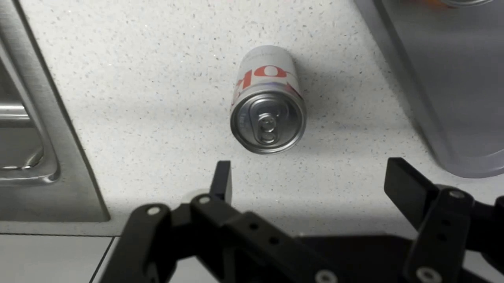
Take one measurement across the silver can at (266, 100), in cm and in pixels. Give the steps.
Actual size ~ 4.9 cm
Endpoints: (232, 100), (303, 100)
Apparent size = 303 - 232 = 71 px
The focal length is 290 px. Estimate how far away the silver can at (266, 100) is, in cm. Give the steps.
Distance from the camera = focal length * actual size / apparent size = 290 * 4.9 / 71 = 20.0 cm
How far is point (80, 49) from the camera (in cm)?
28.4
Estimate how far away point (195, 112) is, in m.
0.321
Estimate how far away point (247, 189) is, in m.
0.386
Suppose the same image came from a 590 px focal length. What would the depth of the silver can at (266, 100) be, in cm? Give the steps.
Distance from the camera = focal length * actual size / apparent size = 590 * 4.9 / 71 = 40.7 cm
